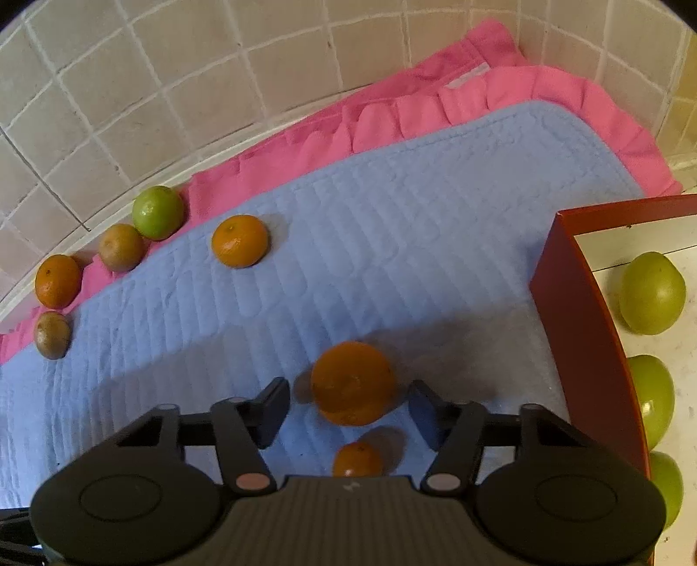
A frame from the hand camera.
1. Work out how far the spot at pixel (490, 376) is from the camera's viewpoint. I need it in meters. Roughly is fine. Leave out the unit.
0.16
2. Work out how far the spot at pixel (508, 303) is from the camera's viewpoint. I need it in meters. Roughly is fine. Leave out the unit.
0.17
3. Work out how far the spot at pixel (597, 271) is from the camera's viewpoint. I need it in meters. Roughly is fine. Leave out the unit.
0.16
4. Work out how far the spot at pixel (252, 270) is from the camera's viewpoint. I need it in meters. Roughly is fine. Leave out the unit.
0.21
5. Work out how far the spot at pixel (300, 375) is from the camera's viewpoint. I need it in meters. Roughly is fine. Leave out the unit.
0.17
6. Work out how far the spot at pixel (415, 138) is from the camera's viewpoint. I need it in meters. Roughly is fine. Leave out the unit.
0.24
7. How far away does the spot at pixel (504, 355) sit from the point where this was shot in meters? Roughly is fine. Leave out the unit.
0.16
